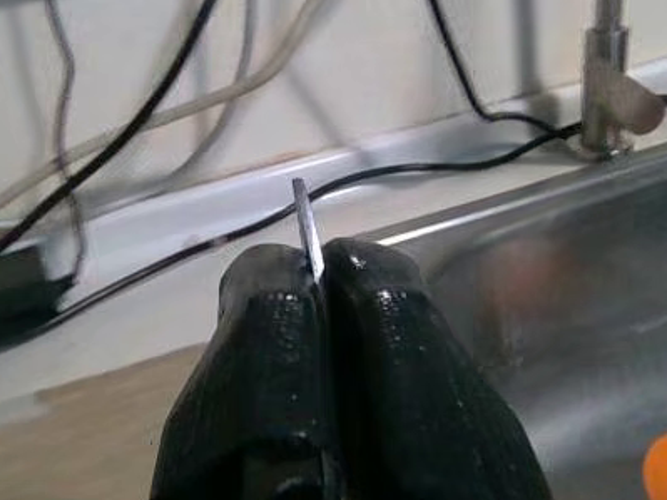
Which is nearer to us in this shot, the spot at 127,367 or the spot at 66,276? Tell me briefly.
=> It's the spot at 127,367.
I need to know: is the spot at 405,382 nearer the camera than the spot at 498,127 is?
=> yep
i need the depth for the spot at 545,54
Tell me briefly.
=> The depth is 52.6 cm.
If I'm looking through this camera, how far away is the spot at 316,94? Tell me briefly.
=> Close to 46.4 cm.
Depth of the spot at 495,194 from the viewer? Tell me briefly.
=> It's about 46.6 cm away.
